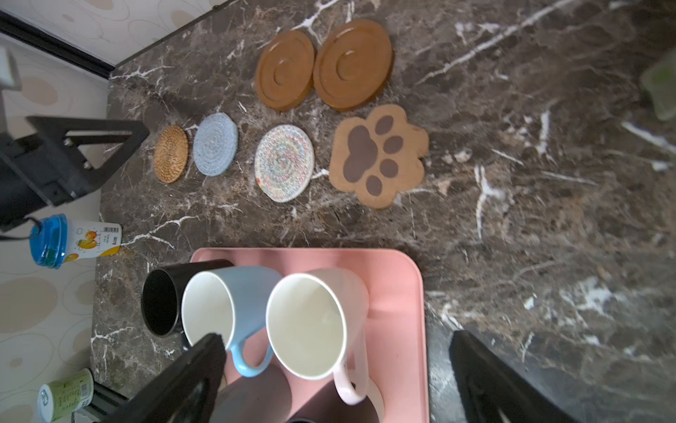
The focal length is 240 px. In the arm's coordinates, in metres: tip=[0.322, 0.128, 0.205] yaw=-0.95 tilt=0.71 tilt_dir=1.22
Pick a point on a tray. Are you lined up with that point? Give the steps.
Tray: at (388, 270)
Going straight down, the gripper lands at: (409, 275)
Offset right in the image: about -0.023 m
Offset up in the image: about 0.003 m
Image right, in the arm's axes = (cos(yaw), sin(yaw)) = (cos(-0.95), sin(-0.95)) = (0.582, -0.813)
Image up, in the arm's axes = (-sin(yaw), cos(yaw)) = (0.813, 0.582)
Move = offset right * image right + offset up * image up = -0.023 * (0.582, -0.813) + 0.003 * (0.813, 0.582) = (-0.011, 0.020) m
New position = tip + move = (0.322, 0.128) + (-0.011, 0.020) = (0.311, 0.148) m
Length of the move = sqrt((-0.011)^2 + 0.020^2) = 0.023 m
Lined up (within 0.02 m)? 0.023 >= 0.02, so no
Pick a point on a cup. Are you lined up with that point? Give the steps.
Cup: at (318, 303)
Going straight down, the gripper lands at: (409, 275)
Offset right in the image: about -0.095 m
Offset up in the image: about -0.029 m
Image right, in the arm's axes = (cos(yaw), sin(yaw)) = (cos(-0.95), sin(-0.95)) = (0.582, -0.813)
Image up, in the arm's axes = (-sin(yaw), cos(yaw)) = (0.813, 0.582)
Move = offset right * image right + offset up * image up = -0.095 * (0.582, -0.813) + (-0.029) * (0.813, 0.582) = (-0.079, 0.060) m
New position = tip + move = (0.322, 0.128) + (-0.079, 0.060) = (0.243, 0.188) m
Length of the move = sqrt((-0.079)^2 + 0.060^2) = 0.099 m
Lined up (within 0.02 m)? 0.099 >= 0.02, so no
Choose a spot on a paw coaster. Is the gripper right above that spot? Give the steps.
Paw coaster: at (376, 168)
Going straight down, the gripper lands at: (409, 275)
Offset right in the image: about -0.034 m
Offset up in the image: about 0.117 m
Image right, in the arm's axes = (cos(yaw), sin(yaw)) = (cos(-0.95), sin(-0.95)) = (0.582, -0.813)
Image up, in the arm's axes = (-sin(yaw), cos(yaw)) = (0.813, 0.582)
Move = offset right * image right + offset up * image up = -0.034 * (0.582, -0.813) + 0.117 * (0.813, 0.582) = (0.075, 0.096) m
New position = tip + move = (0.322, 0.128) + (0.075, 0.096) = (0.397, 0.224) m
Length of the move = sqrt(0.075^2 + 0.096^2) = 0.122 m
Lined up (within 0.02 m)? 0.122 >= 0.02, so no
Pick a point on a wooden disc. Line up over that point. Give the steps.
Wooden disc: at (353, 65)
Going straight down, the gripper lands at: (409, 275)
Offset right in the image: about -0.062 m
Offset up in the image: about 0.248 m
Image right, in the arm's axes = (cos(yaw), sin(yaw)) = (cos(-0.95), sin(-0.95)) = (0.582, -0.813)
Image up, in the arm's axes = (-sin(yaw), cos(yaw)) = (0.813, 0.582)
Move = offset right * image right + offset up * image up = -0.062 * (0.582, -0.813) + 0.248 * (0.813, 0.582) = (0.166, 0.195) m
New position = tip + move = (0.322, 0.128) + (0.166, 0.195) = (0.488, 0.323) m
Length of the move = sqrt(0.166^2 + 0.195^2) = 0.256 m
Lined up before the move (within 0.02 m)? 0.256 >= 0.02, so no
